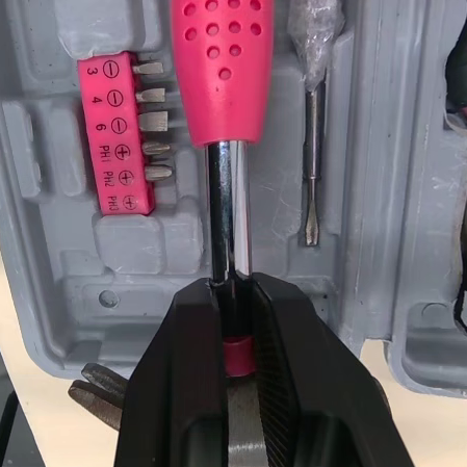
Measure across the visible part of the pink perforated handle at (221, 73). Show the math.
Physical size ~ 2.0 cm
Edges: (177, 73), (269, 73)
Apparent size = 269 - 177 = 92 px
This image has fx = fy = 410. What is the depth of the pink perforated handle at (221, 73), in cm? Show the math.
Depth = focal length * physical size / apparent size = 410 * 2.0 / 92 = 8.9 cm
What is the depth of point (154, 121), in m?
0.124
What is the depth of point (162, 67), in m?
0.120
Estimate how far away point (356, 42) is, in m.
0.106
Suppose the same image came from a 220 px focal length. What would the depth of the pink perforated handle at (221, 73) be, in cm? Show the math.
Depth = focal length * physical size / apparent size = 220 * 2.0 / 92 = 4.8 cm
